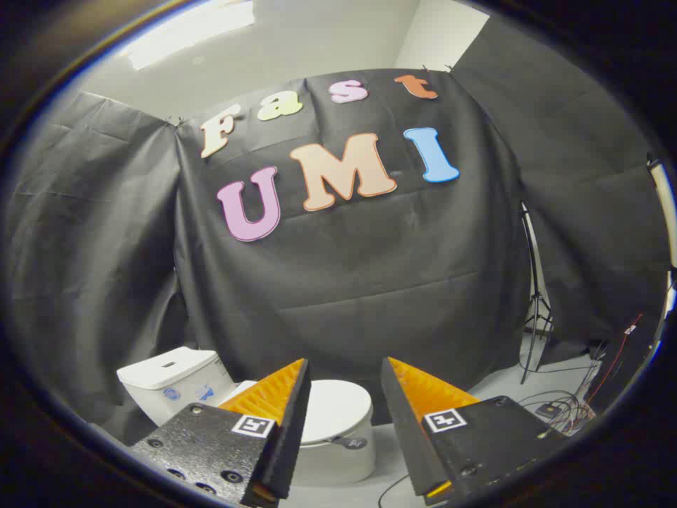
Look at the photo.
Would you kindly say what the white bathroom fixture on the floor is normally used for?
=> Going to the bathroom.
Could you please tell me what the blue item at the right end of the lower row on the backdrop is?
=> It is a blue letter I.
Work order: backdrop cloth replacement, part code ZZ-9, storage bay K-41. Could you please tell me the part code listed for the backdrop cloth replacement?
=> The part code listed is ZZ-9.
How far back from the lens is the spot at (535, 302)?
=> It's roughly 65.1 centimetres from the lens.
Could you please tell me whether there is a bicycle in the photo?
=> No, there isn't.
